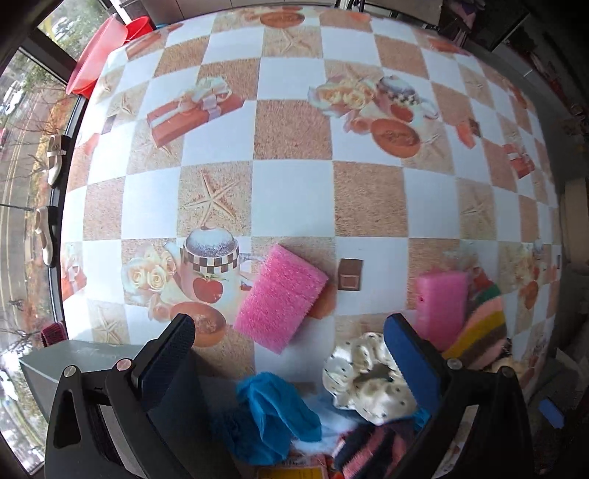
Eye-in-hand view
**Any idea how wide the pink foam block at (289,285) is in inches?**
1.6 inches

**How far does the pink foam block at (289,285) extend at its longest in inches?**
2.7 inches

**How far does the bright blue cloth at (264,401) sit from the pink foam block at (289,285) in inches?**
3.3 inches

